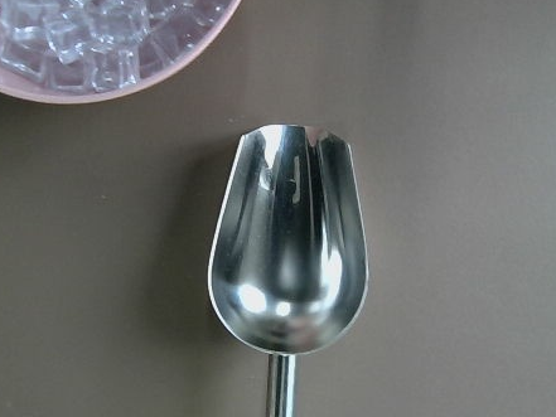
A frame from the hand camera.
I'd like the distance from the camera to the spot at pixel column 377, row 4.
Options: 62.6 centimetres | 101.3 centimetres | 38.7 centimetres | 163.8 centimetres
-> 38.7 centimetres
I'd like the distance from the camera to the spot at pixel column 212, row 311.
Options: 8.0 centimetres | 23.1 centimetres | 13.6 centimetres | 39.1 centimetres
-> 39.1 centimetres
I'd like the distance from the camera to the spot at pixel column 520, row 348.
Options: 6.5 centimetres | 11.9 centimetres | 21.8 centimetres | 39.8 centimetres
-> 39.8 centimetres
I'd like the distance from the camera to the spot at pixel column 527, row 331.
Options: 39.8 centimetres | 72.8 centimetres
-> 39.8 centimetres
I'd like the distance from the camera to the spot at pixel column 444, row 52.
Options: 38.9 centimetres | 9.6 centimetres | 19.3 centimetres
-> 38.9 centimetres
